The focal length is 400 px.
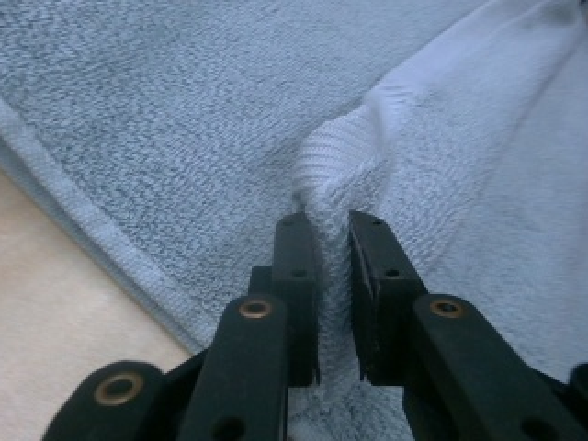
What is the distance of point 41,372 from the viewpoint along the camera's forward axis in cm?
10.7

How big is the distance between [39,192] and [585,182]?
0.812 ft

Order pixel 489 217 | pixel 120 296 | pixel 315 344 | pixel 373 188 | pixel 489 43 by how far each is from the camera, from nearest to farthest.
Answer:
pixel 315 344 → pixel 120 296 → pixel 373 188 → pixel 489 217 → pixel 489 43

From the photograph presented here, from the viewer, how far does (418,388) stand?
0.07 meters

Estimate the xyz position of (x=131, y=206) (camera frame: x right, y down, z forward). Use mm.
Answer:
(-46, -4, 113)

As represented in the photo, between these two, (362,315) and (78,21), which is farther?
(78,21)

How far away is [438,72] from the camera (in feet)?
0.70

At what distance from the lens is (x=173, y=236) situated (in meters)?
0.11

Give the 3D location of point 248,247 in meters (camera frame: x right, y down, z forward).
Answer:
(-0.013, 0.008, 0.119)

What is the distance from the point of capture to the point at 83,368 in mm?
111

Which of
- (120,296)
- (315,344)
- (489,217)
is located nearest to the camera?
(315,344)

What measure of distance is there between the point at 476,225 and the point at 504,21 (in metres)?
0.17

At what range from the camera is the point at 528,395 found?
0.05 meters

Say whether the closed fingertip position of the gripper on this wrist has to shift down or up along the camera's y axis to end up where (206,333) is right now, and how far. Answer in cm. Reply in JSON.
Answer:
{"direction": "down", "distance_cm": 2.1}

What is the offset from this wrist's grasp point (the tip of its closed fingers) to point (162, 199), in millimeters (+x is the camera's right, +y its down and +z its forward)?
(-49, -13, 7)

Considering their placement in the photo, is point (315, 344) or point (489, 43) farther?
point (489, 43)

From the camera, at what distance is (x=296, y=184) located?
5.15 inches

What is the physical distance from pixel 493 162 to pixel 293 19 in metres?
0.12

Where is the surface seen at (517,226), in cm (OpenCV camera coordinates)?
(10.0, 0.3, 17.8)

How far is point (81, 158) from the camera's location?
0.384 ft

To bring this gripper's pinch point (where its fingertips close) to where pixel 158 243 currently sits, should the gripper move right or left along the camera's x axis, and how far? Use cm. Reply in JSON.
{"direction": "left", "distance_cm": 4.6}

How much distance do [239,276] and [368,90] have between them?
0.398 ft

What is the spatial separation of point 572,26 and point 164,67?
11.26 inches

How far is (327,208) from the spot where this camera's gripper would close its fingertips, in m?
0.01

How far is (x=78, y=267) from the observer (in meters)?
0.10

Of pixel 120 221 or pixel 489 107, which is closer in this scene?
pixel 120 221

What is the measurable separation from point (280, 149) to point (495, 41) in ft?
0.58
